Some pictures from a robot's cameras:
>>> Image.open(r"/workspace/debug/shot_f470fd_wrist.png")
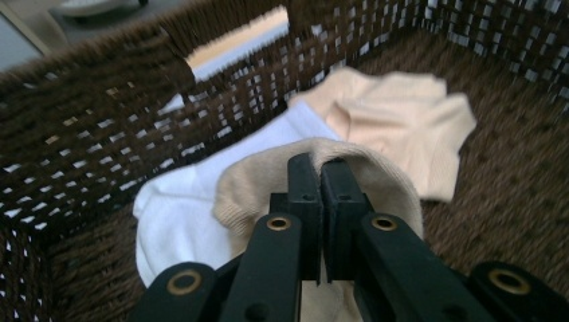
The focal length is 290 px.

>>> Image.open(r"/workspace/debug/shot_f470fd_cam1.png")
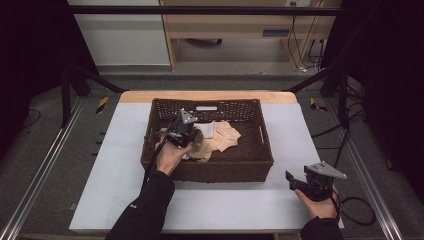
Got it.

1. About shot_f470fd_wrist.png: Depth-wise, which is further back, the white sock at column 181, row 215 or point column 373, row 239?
white sock at column 181, row 215
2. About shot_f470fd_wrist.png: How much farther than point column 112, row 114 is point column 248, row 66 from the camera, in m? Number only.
0.032
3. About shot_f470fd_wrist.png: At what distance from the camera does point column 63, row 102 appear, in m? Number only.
0.155
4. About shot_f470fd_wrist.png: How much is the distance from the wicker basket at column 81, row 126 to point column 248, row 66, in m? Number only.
0.111
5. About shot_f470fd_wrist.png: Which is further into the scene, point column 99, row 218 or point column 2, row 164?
point column 99, row 218
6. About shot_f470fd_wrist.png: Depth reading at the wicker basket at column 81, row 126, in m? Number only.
0.168
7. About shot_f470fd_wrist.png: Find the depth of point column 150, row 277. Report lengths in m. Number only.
0.167
